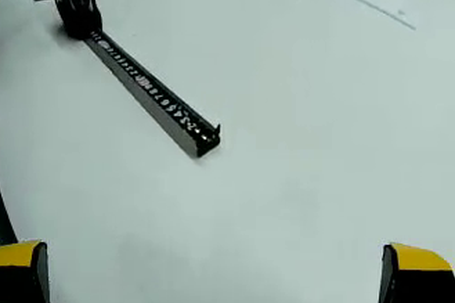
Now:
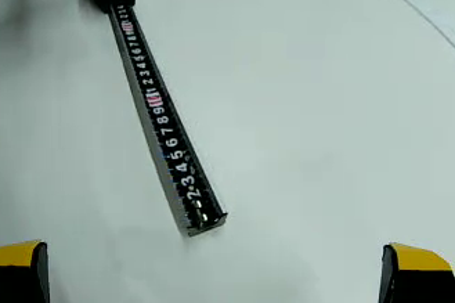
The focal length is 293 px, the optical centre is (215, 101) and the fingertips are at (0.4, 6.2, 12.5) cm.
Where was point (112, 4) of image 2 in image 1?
[86, 32]
